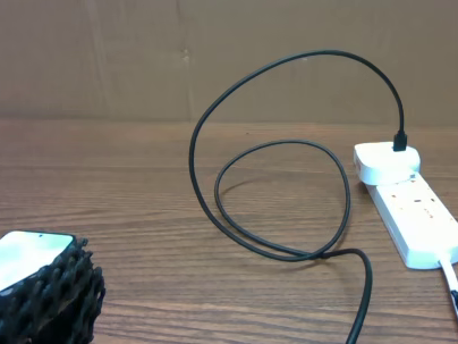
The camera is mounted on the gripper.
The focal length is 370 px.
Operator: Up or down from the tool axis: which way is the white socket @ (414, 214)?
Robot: down
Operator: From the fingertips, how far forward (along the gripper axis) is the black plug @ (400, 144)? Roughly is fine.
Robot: 302 millimeters
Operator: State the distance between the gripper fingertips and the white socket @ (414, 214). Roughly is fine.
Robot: 306 millimeters
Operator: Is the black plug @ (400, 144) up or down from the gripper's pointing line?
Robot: down
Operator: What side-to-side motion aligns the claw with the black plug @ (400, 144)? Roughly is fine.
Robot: 127 millimeters right
